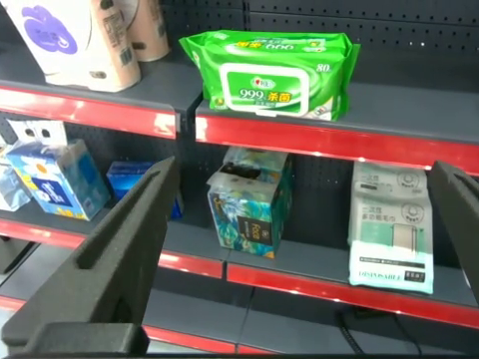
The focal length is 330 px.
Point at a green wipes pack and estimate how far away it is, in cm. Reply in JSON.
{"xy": [268, 76], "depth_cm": 40.2}
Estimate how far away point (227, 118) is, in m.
0.459
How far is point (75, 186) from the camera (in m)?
0.737
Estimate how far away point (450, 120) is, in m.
0.457
